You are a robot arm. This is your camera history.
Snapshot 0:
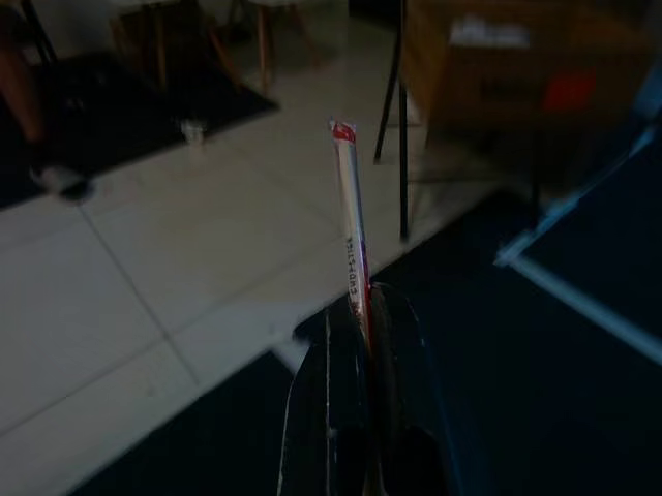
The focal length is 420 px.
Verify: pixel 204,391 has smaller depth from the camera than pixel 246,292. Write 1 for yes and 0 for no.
1
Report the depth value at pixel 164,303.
about 103.4 cm
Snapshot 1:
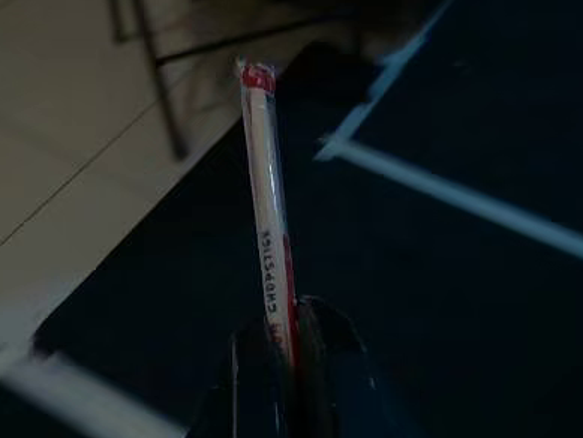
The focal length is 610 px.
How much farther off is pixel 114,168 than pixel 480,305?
about 18.0 cm
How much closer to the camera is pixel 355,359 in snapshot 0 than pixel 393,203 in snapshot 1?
93.8 cm
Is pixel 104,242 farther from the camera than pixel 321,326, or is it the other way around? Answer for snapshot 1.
pixel 104,242
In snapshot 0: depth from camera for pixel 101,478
about 77.1 cm
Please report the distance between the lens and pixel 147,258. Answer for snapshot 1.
about 94.2 cm
